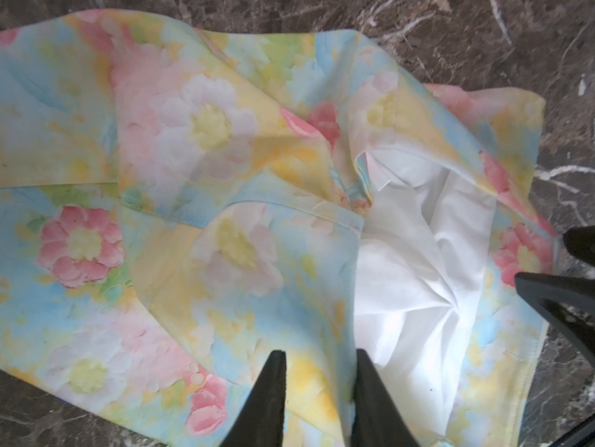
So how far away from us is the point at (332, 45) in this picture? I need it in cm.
15.2 cm
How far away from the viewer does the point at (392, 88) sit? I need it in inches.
4.8 in
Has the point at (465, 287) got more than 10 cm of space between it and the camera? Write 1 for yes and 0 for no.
1
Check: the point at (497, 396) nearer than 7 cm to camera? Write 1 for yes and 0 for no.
0
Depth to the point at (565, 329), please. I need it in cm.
11.7 cm
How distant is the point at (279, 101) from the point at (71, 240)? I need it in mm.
161 mm
